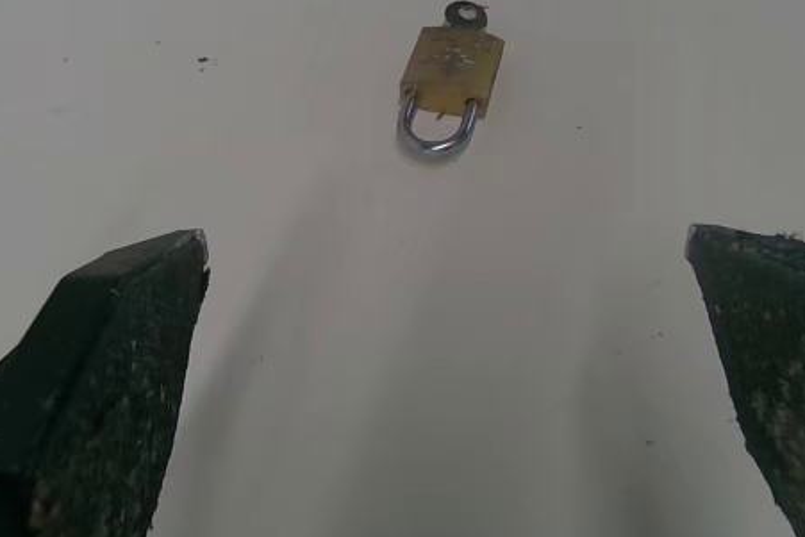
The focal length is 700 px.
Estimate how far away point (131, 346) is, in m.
0.074
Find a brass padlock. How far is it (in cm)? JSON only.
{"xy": [454, 63], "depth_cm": 18.2}
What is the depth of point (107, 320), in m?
0.070
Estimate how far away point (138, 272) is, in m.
0.080
